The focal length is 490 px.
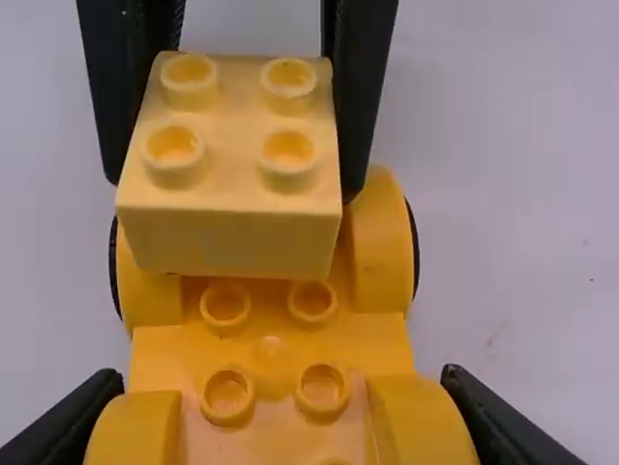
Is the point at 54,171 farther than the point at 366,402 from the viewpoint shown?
Yes

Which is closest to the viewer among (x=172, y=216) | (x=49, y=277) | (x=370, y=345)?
(x=172, y=216)

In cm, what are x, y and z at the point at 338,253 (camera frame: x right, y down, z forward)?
(0.6, 0.4, 9.9)

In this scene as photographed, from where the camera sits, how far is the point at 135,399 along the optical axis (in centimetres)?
7.7

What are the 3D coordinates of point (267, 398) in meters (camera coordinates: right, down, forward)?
(-0.007, 0.028, 0.085)

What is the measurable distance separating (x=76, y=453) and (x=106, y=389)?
0.02 metres

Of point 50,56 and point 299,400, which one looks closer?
point 299,400

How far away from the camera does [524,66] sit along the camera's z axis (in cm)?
18.6

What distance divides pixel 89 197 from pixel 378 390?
0.10m

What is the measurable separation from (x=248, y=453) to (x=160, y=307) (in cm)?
3.0

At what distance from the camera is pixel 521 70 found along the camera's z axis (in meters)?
0.18

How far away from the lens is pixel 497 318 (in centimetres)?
12.3

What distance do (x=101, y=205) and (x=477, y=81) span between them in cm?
13.5

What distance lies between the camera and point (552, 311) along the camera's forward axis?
0.412ft

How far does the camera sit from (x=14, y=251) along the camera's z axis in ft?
0.40

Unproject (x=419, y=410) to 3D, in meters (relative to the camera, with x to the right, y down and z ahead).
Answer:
(0.017, 0.027, 0.077)

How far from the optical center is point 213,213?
70 millimetres

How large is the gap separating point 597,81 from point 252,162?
16.4 centimetres

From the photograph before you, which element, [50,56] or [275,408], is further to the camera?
[50,56]

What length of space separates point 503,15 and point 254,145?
0.579ft

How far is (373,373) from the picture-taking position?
0.09 meters

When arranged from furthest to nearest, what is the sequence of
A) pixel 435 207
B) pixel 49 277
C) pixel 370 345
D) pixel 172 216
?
pixel 435 207 → pixel 49 277 → pixel 370 345 → pixel 172 216

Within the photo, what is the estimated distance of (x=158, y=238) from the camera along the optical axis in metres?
0.07
